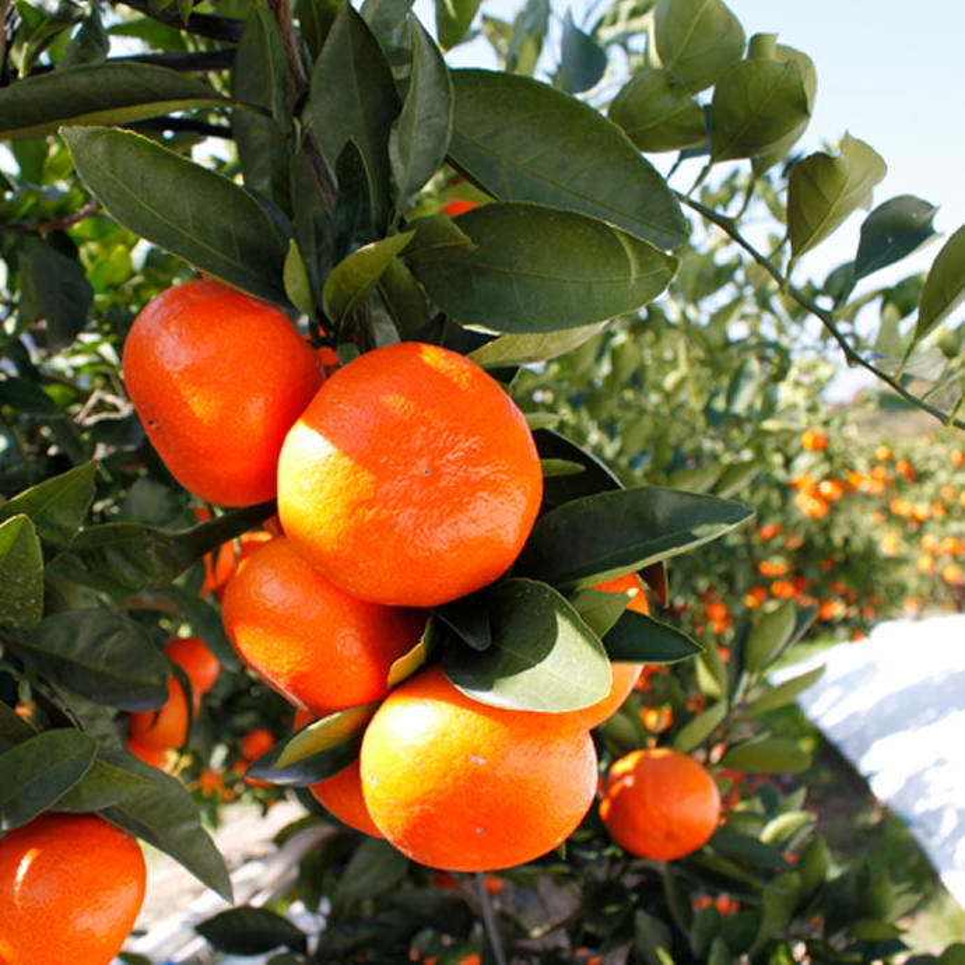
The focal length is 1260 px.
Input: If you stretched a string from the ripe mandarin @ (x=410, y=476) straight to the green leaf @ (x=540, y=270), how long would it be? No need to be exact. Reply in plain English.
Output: A string stretched from the ripe mandarin @ (x=410, y=476) to the green leaf @ (x=540, y=270) would measure 7 cm.
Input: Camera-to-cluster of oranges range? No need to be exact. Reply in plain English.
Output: From the lens, the cluster of oranges is about 34 cm away.
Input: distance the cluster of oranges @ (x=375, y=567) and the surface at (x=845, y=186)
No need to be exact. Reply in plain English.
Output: The distance from the cluster of oranges @ (x=375, y=567) to the surface at (x=845, y=186) is 19 cm.
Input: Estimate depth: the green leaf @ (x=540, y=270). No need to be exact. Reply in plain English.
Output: The range from the camera to the green leaf @ (x=540, y=270) is 36 cm.
